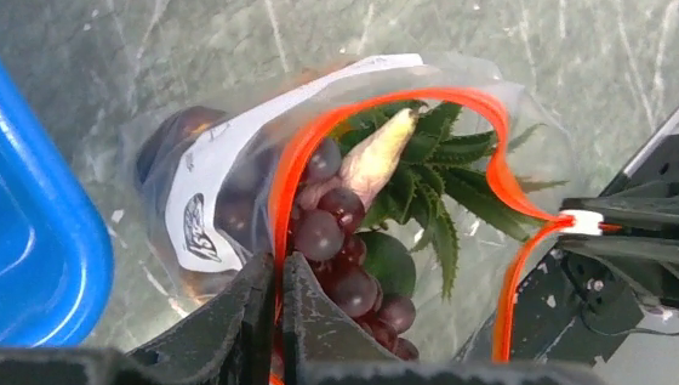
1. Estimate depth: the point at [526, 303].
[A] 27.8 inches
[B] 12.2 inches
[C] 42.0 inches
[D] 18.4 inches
[D]
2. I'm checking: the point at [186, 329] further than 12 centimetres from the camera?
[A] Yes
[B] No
[B]
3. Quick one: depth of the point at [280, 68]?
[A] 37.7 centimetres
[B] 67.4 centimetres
[A]
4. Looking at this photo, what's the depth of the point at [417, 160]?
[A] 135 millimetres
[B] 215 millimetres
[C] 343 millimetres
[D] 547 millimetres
[B]
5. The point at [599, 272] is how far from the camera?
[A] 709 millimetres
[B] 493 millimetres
[B]
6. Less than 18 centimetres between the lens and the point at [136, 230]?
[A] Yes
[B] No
[B]
